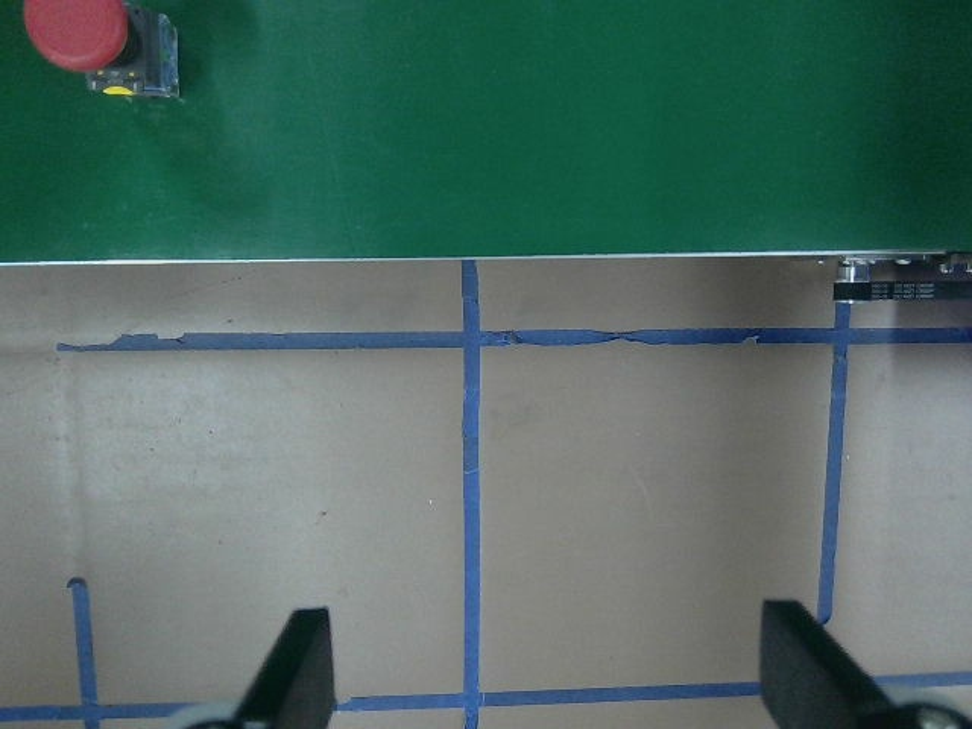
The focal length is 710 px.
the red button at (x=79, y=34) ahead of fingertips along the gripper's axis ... 144 millimetres
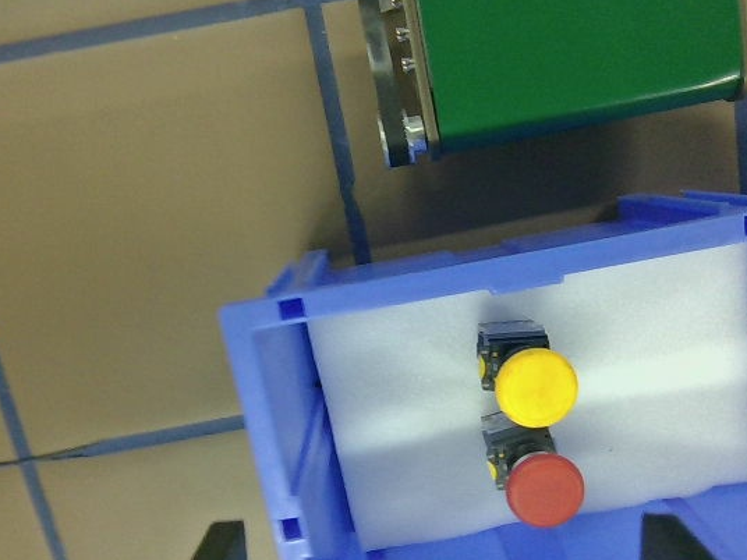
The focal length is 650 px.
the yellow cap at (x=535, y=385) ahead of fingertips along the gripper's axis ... 139 millimetres
